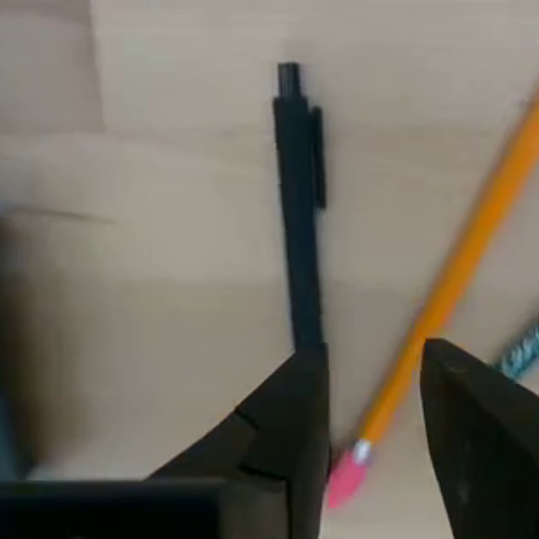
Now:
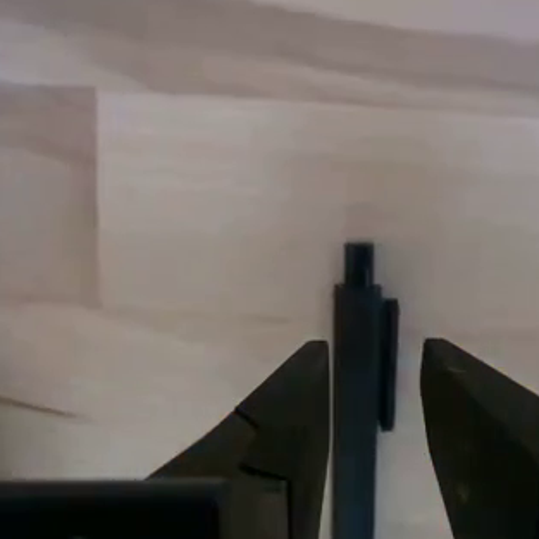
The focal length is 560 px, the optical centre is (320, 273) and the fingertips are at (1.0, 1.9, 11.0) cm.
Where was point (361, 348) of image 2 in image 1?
[296, 144]
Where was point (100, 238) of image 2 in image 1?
[100, 78]
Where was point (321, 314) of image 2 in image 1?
[266, 122]
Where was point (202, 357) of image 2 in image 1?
[187, 164]
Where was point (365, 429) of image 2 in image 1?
[306, 213]
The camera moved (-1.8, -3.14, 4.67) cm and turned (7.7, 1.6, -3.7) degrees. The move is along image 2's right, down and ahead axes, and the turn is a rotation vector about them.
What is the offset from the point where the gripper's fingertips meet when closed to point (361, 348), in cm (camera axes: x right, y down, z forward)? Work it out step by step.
Match in image 1: (296, 144)
Lens distortion: small
With the camera's turn undone = (296, 144) rotated by (-7.7, -1.6, 3.7) degrees = (287, 219)
Shift in y = 219 - 348 = -129 px
Pixels from centre = 219 - 273 = -54 px
Depth = (focal length * move down - pixels from centre * move ahead) / shift = (560 * (-3.14) - (-54) * 4.67) / (-129) = (-1758.4 - (-252.18)) / (-129) = -1506.22 / (-129) = 11.7 cm
Right of the camera = (x - centre x) * depth / focal length = (361 - 320) * 11.7 / 560 = 0.9 cm
Down from the camera = (y - centre y) * depth / focal length = (348 - 273) * 11.7 / 560 = 1.6 cm
From the fingertips = (right, down, depth) - fingertips = (0.9, 1.6, 11.7) - (1.0, 1.9, 11.0) = (-0.1, -0.3, 0.7) cm
Between the fingers? maybe
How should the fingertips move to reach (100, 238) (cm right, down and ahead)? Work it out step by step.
Match in image 1: (100, 78)
Lens distortion: small
With the camera's turn undone = (100, 78) rotated by (-7.7, -1.6, 3.7) degrees = (101, 144)
Shift in y = 144 - 238 = -94 px
Pixels from centre = 144 - 273 = -129 px
Depth = (focal length * move down - pixels from centre * move ahead) / shift = (560 * (-3.14) - (-129) * 4.67) / (-94) = (-1758.4 - (-602.43)) / (-94) = -1155.97 / (-94) = 12.3 cm
Right of the camera = (x - centre x) * depth / focal length = (100 - 320) * 12.3 / 560 = -4.8 cm
Down from the camera = (y - centre y) * depth / focal length = (238 - 273) * 12.3 / 560 = -0.8 cm
From the fingertips = (right, down, depth) - fingertips = (-4.8, -0.8, 12.3) - (1.0, 1.9, 11.0) = (-5.8, -2.7, 1.3) cm
Between the fingers? no
